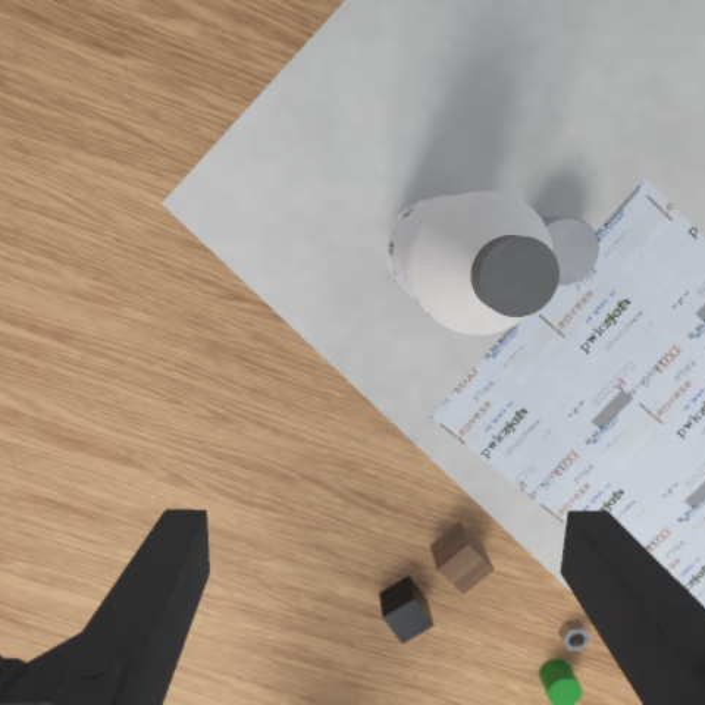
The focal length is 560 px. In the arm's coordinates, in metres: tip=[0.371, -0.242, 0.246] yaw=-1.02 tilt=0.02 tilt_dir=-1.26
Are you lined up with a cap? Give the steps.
Cap: pixel (560, 682)
Spot straight below the gripper: (348, 328)
Gap right in the picture ≈ 0.166 m
Gap up in the picture ≈ -0.272 m
Picture right, in the arm's axes = (cos(yaw), sin(yaw)) = (cos(-1.02), sin(-1.02)) = (0.523, -0.852)
Picture up, in the arm's axes = (-sin(yaw), cos(yaw)) = (0.852, 0.523)
Move = gap right * picture right + gap up * picture up = 0.166 * (0.523, -0.852) + (-0.272) * (0.852, 0.523) = (-0.145, -0.284) m
New position = tip + move = (0.371, -0.242) + (-0.145, -0.284) = (0.226, -0.526) m
Distance to move = sqrt((-0.145)^2 + (-0.284)^2) = 0.319 m
Lined up (within 0.02 m)? 0.319 >= 0.02, so no
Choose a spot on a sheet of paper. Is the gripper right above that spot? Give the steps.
Sheet of paper: pixel (660, 406)
Spot straight below the gripper: (348, 328)
Gap right in the picture ≈ 0.224 m
Gap up in the picture ≈ -0.054 m
Picture right, in the arm's axes = (cos(yaw), sin(yaw)) = (cos(-1.02), sin(-1.02)) = (0.523, -0.852)
Picture up, in the arm's axes = (-sin(yaw), cos(yaw)) = (0.852, 0.523)
Move = gap right * picture right + gap up * picture up = 0.224 * (0.523, -0.852) + (-0.054) * (0.852, 0.523) = (0.071, -0.219) m
New position = tip + move = (0.371, -0.242) + (0.071, -0.219) = (0.442, -0.461) m
Distance to move = sqrt(0.071^2 + (-0.219)^2) = 0.230 m
Lined up (within 0.02 m)? 0.230 >= 0.02, so no
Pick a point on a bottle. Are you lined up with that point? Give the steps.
Bottle: pixel (461, 265)
Spot straight below the gripper: (348, 328)
Gap right in the picture ≈ 0.040 m
Gap up in the picture ≈ 0.056 m
Picture right, in the arm's axes = (cos(yaw), sin(yaw)) = (cos(-1.02), sin(-1.02)) = (0.523, -0.852)
Picture up, in the arm's axes = (-sin(yaw), cos(yaw)) = (0.852, 0.523)
Move = gap right * picture right + gap up * picture up = 0.040 * (0.523, -0.852) + 0.056 * (0.852, 0.523) = (0.069, -0.005) m
New position = tip + move = (0.371, -0.242) + (0.069, -0.005) = (0.440, -0.247) m
Distance to move = sqrt(0.069^2 + (-0.005)^2) = 0.069 m
Lined up (within 0.02 m)? 0.069 >= 0.02, so no
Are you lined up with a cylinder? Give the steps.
Cylinder: pixel (572, 247)
Spot straight below the gripper: (348, 328)
Gap right in the picture ≈ 0.130 m
Gap up in the picture ≈ 0.059 m
Picture right, in the arm's axes = (cos(yaw), sin(yaw)) = (cos(-1.02), sin(-1.02)) = (0.523, -0.852)
Picture up, in the arm's axes = (-sin(yaw), cos(yaw)) = (0.852, 0.523)
Move = gap right * picture right + gap up * picture up = 0.130 * (0.523, -0.852) + 0.059 * (0.852, 0.523) = (0.118, -0.080) m
New position = tip + move = (0.371, -0.242) + (0.118, -0.080) = (0.489, -0.322) m
Distance to move = sqrt(0.118^2 + (-0.080)^2) = 0.143 m
Lined up (within 0.02 m)? 0.143 >= 0.02, so no
